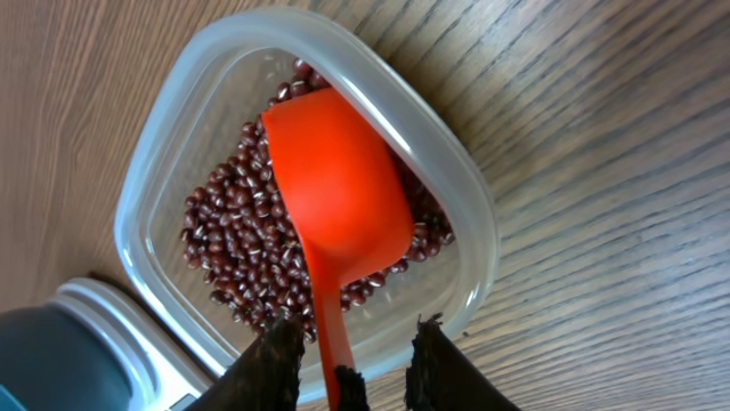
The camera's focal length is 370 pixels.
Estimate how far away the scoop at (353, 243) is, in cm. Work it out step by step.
Physical span ≈ 3.7 cm
Edges: (305, 255), (411, 229)
Span in pixels = √((411 − 305)² + (255 − 229)²) = 109 px
Depth = focal length × physical span ÷ span in pixels = 370 × 3.7 ÷ 109 = 12.6 cm
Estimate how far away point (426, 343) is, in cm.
8.2
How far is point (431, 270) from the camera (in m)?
0.157
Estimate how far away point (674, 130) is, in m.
0.126
